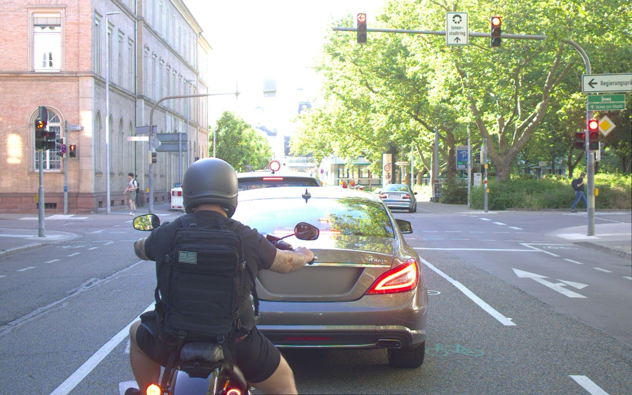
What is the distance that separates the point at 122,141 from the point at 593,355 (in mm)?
45665

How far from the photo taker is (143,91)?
58.6 meters

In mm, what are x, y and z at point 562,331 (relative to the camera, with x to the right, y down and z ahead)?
(2509, 1388, 11373)

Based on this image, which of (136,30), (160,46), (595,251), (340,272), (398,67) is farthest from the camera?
(398,67)

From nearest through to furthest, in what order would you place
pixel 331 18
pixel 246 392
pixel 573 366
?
pixel 246 392 → pixel 573 366 → pixel 331 18

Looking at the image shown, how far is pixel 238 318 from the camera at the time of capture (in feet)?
15.8

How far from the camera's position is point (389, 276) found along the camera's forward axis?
8.05 m

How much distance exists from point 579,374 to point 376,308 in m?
2.03

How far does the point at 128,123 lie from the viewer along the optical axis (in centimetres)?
5519

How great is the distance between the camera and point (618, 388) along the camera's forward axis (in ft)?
27.6

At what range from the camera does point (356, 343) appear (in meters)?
7.85

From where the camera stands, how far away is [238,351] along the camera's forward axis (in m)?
4.91

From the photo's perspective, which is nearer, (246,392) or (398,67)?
(246,392)

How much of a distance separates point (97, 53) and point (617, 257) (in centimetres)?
3022

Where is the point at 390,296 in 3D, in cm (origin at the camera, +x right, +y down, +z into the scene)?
(54, 72, 798)

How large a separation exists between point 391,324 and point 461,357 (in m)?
1.85

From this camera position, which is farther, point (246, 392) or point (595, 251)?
point (595, 251)

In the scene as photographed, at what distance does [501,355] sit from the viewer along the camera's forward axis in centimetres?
991

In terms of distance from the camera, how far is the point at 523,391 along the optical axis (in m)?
8.18

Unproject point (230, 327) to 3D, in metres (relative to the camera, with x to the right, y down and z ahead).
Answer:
(-0.35, 0.57, 4.80)

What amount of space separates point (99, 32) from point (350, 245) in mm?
41803

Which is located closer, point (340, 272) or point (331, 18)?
point (340, 272)

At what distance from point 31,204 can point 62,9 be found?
8.41 meters
